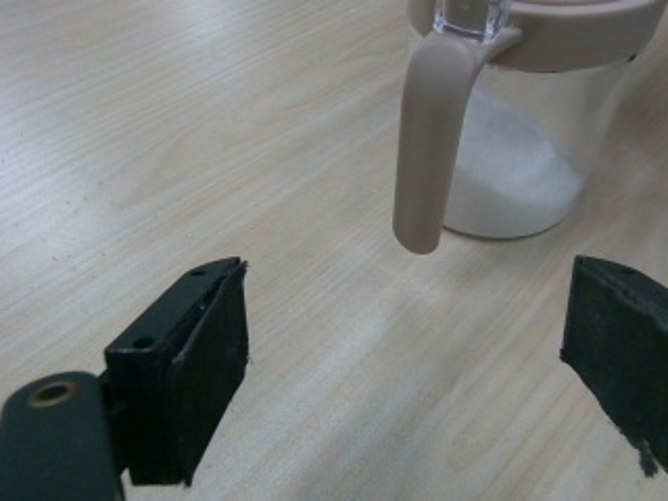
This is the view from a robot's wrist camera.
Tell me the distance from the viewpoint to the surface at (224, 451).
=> 14.1 cm
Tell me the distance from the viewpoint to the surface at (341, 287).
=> 17.7 cm
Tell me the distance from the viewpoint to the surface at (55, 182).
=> 23.2 cm
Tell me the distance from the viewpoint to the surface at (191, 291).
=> 8.4 cm
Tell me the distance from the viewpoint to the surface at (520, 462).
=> 13.0 cm
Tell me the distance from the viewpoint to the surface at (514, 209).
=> 17.2 cm
